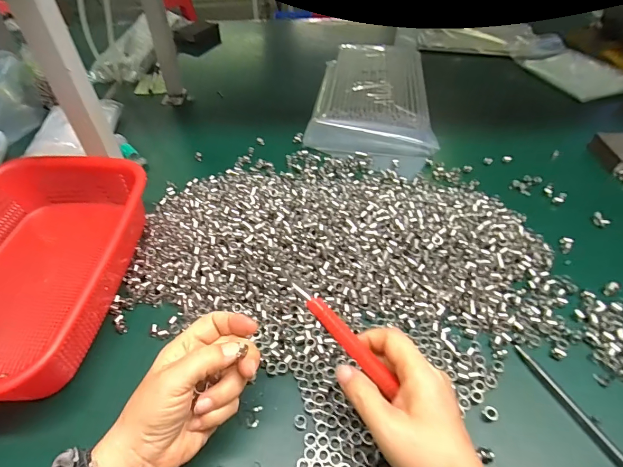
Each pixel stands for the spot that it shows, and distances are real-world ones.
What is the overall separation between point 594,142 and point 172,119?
0.744 m

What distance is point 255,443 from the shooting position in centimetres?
30.3

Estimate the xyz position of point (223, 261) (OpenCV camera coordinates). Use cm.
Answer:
(-9.7, 3.1, 39.5)

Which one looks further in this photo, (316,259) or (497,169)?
(497,169)

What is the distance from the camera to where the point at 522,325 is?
377mm

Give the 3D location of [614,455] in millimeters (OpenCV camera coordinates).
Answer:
(236, 174, 301)

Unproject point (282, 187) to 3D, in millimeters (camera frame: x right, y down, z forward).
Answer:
(-42, -65, 516)

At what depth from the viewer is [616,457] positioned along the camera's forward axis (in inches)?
11.84

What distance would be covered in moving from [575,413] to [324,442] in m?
0.214

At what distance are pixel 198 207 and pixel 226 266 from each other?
0.110 metres

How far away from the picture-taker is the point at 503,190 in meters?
0.550

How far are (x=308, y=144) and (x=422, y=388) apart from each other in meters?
0.454

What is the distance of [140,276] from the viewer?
40.9 cm

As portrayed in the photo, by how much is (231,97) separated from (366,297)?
0.560m

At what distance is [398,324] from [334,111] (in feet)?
1.344

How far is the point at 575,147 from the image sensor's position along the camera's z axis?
61.7 centimetres

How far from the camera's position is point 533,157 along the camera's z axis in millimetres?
601

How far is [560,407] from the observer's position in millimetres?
330

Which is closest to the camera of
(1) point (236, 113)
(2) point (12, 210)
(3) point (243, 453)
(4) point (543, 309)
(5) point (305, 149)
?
(3) point (243, 453)

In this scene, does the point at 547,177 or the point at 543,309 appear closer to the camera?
the point at 543,309

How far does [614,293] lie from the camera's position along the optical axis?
0.408m

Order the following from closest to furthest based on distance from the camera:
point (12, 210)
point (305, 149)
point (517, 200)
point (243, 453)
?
1. point (243, 453)
2. point (12, 210)
3. point (517, 200)
4. point (305, 149)

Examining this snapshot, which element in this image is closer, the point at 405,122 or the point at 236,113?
the point at 405,122
